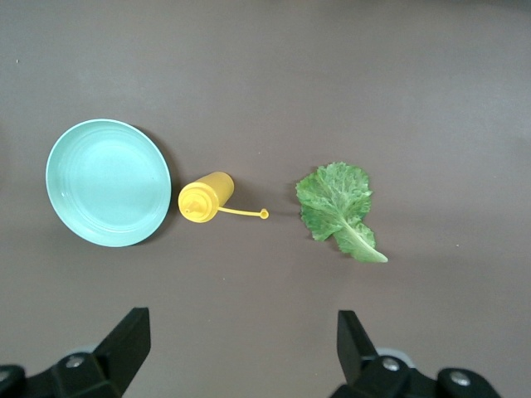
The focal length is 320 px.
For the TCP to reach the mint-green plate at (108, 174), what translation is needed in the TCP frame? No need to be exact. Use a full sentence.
From the current fingertip position, the mint-green plate is reached by moving 24 centimeters left, 6 centimeters up and 36 centimeters forward.
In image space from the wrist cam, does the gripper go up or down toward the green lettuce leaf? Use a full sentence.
To line up on the green lettuce leaf, the camera view shows the gripper should go up.
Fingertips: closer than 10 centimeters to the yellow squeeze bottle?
No
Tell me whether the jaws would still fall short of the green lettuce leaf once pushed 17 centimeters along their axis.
Yes
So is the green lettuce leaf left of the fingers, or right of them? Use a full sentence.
From the hand's current position, the green lettuce leaf is to the right.
